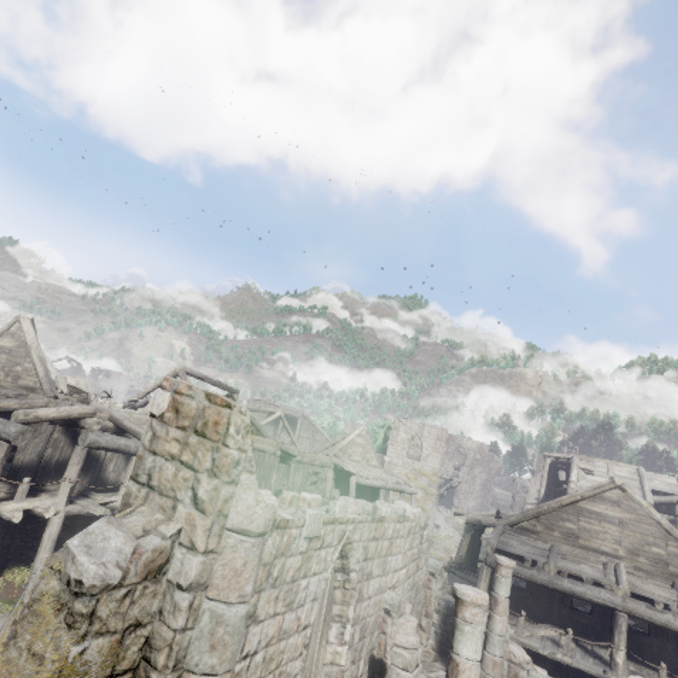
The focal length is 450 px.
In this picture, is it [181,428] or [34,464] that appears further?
[34,464]

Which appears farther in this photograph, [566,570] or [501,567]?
[566,570]

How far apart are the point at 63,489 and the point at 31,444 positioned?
2.55 meters

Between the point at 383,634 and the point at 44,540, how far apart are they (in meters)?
10.4

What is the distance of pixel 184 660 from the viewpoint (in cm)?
465

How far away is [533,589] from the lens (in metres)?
19.5

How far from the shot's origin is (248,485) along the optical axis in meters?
5.02

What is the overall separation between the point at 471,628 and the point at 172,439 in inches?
238

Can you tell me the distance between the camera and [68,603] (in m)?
3.99

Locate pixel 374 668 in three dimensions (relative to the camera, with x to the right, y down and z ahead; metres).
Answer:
(0.84, 8.11, 11.56)

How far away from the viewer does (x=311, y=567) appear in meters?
7.80

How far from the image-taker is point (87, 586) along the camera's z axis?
155 inches

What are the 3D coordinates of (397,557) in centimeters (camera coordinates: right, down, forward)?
(153, 588, 1251)

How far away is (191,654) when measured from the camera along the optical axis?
4.67 metres

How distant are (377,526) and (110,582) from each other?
7761 mm

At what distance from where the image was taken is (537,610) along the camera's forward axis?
1917 cm

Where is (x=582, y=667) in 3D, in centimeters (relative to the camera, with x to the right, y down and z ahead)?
(818, 1114, 1620)

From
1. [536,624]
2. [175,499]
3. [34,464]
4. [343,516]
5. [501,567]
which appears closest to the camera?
[175,499]

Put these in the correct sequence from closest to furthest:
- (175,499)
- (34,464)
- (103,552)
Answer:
(103,552)
(175,499)
(34,464)

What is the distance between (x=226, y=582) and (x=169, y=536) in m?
0.78

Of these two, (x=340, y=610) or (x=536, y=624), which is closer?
(x=340, y=610)

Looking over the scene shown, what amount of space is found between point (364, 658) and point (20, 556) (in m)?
12.2

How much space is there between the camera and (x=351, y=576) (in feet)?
31.5
